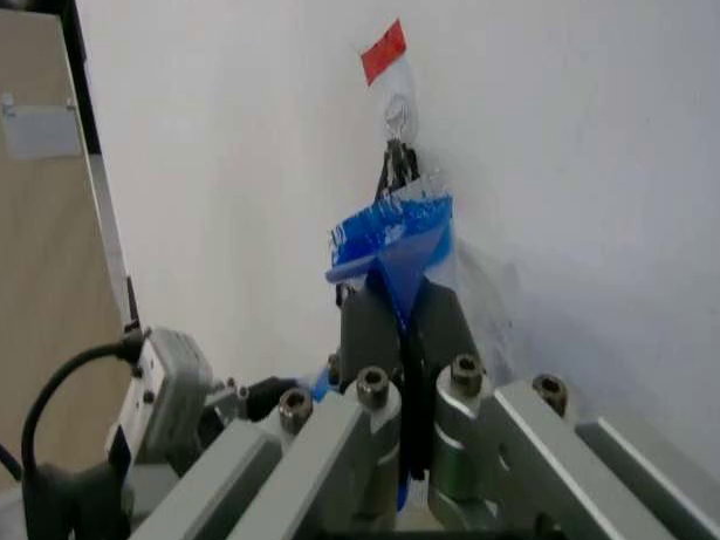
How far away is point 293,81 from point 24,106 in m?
2.115

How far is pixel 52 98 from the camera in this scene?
6.230 feet

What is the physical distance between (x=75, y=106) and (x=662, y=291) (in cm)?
251.3

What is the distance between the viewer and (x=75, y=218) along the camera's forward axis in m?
1.902

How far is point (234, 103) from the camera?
53.8 cm

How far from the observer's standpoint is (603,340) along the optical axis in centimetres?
28.3

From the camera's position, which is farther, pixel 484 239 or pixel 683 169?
pixel 484 239

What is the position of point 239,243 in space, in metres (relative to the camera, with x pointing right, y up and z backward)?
(-0.183, 0.031, -0.571)

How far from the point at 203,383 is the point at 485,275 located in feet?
0.778

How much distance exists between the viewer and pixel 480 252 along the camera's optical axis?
1.101ft

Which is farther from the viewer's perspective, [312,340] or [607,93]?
[312,340]

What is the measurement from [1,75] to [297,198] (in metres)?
2.175

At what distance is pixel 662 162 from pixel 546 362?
0.132m

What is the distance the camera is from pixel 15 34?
1827 millimetres

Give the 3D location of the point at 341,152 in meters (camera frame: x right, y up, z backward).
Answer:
(-0.021, 0.098, -0.424)

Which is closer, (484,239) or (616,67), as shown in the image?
(616,67)

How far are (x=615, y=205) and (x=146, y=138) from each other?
77.2cm

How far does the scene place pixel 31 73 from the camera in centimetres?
184.8

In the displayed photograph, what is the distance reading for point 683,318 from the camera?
0.828 ft

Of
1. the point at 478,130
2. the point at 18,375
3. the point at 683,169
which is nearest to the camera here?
the point at 683,169

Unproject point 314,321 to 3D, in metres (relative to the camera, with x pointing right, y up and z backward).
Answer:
(-0.059, -0.049, -0.485)

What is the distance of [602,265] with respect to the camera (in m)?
0.278

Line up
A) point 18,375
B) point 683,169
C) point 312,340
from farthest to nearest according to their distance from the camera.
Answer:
point 18,375, point 312,340, point 683,169
